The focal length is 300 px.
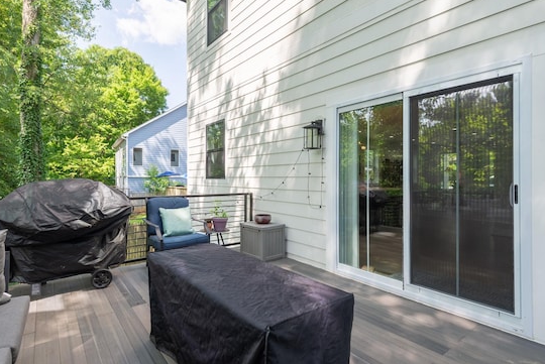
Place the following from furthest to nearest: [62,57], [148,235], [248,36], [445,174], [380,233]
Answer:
[62,57], [248,36], [148,235], [380,233], [445,174]

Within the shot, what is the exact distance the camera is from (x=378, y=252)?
3.62 m

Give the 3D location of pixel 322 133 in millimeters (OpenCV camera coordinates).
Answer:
(710, -693, 4264)

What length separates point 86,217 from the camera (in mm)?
3361

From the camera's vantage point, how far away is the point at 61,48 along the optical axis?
750cm

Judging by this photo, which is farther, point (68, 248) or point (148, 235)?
point (148, 235)

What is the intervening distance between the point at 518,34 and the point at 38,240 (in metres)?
4.92

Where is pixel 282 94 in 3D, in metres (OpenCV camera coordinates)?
(0.16, -1.47, 4.98)

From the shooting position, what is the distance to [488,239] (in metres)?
2.67

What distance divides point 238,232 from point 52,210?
3.71m

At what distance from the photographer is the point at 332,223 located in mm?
4131

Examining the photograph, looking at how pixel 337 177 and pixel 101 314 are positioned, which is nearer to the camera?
pixel 101 314

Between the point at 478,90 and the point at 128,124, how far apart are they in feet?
75.4

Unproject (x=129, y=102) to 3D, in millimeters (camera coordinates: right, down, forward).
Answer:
(-10521, -5890, 21971)

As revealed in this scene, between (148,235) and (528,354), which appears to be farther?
(148,235)

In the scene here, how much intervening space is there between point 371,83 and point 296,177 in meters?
1.81

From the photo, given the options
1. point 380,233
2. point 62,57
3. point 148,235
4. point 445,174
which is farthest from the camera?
point 62,57

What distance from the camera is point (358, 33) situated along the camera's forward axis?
3.70 m

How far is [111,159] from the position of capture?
20609 mm

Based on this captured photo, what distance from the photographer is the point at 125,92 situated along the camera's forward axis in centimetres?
2188

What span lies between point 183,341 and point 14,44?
347 inches

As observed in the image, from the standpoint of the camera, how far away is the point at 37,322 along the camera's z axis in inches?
111

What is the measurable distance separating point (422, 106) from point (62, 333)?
401 centimetres
